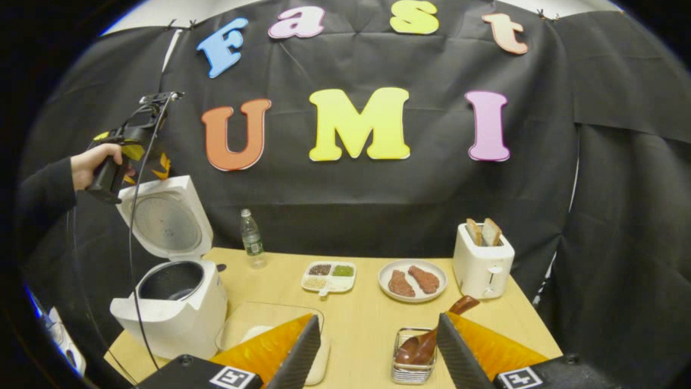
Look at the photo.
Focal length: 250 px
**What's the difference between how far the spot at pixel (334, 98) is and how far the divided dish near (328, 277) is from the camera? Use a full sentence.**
The offset in depth of the spot at pixel (334, 98) relative to the divided dish near (328, 277) is 13.9 cm.

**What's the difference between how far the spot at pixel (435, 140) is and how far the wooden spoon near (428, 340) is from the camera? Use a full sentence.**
The offset in depth of the spot at pixel (435, 140) relative to the wooden spoon near (428, 340) is 49.7 cm.

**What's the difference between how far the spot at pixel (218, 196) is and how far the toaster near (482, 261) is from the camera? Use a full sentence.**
The offset in depth of the spot at pixel (218, 196) relative to the toaster near (482, 261) is 45.3 cm.

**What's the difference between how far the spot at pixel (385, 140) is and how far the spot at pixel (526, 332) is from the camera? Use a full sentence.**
The offset in depth of the spot at pixel (385, 140) relative to the spot at pixel (526, 332) is 48.7 cm.

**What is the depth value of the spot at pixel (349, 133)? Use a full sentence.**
In camera coordinates, the spot at pixel (349, 133) has a depth of 85.4 cm.

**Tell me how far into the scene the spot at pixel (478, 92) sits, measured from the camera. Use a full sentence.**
The z-distance from the camera to the spot at pixel (478, 92) is 74.5 cm.

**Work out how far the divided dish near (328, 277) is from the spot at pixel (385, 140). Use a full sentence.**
In the real scene, the divided dish near (328, 277) and the spot at pixel (385, 140) are separated by 55.0 cm, point to point.

